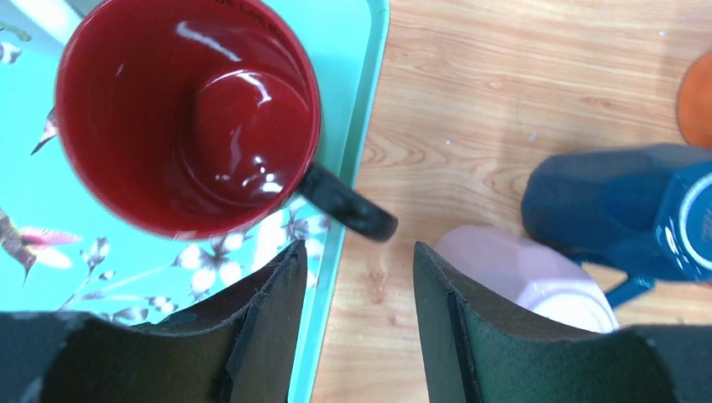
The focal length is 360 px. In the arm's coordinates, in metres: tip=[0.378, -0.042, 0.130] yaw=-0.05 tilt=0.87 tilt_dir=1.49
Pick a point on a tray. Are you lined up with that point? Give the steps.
Tray: pixel (48, 205)
Where the gripper would land if lowered straight down: (357, 241)
Offset right in the picture: about -0.211 m
Offset up in the picture: about 0.012 m
Picture right, in the arm's axes = (cos(yaw), sin(yaw)) = (cos(-0.05), sin(-0.05)) = (0.999, -0.050)
Picture up, in the arm's axes = (-sin(yaw), cos(yaw)) = (0.050, 0.999)
Move = offset right * picture right + offset up * picture up = -0.211 * (0.999, -0.050) + 0.012 * (0.050, 0.999) = (-0.210, 0.023) m
New position = tip + move = (0.378, -0.042) + (-0.210, 0.023) = (0.168, -0.019) m
Distance to move = sqrt((-0.210)^2 + 0.023^2) = 0.211 m
Lined up (within 0.02 m)? 0.211 >= 0.02, so no
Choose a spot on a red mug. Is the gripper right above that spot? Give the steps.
Red mug: pixel (189, 107)
Where the gripper would land if lowered straight down: (357, 241)
Offset right in the picture: about -0.103 m
Offset up in the picture: about 0.076 m
Picture right, in the arm's axes = (cos(yaw), sin(yaw)) = (cos(-0.05), sin(-0.05)) = (0.999, -0.050)
Picture up, in the arm's axes = (-sin(yaw), cos(yaw)) = (0.050, 0.999)
Move = offset right * picture right + offset up * picture up = -0.103 * (0.999, -0.050) + 0.076 * (0.050, 0.999) = (-0.099, 0.081) m
New position = tip + move = (0.378, -0.042) + (-0.099, 0.081) = (0.279, 0.039) m
Distance to move = sqrt((-0.099)^2 + 0.081^2) = 0.128 m
Lined up (within 0.02 m)? 0.128 >= 0.02, so no
